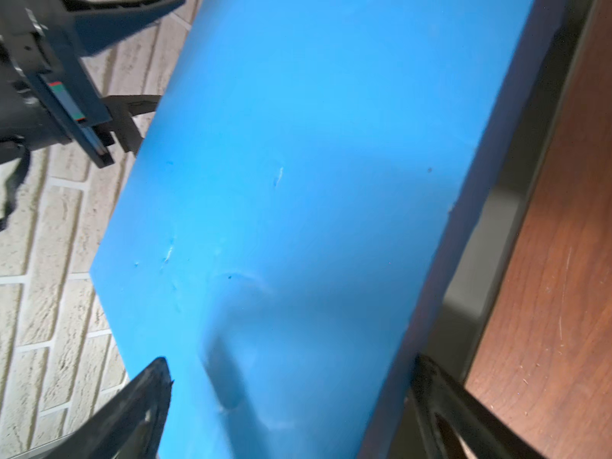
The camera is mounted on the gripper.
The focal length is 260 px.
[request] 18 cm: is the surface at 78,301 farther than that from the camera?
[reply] Yes.
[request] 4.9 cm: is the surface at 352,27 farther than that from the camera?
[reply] Yes.
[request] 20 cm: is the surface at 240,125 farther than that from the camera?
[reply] No.
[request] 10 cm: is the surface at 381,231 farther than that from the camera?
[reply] No.
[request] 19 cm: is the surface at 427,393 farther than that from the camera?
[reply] No.
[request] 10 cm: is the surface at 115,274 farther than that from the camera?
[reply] Yes.
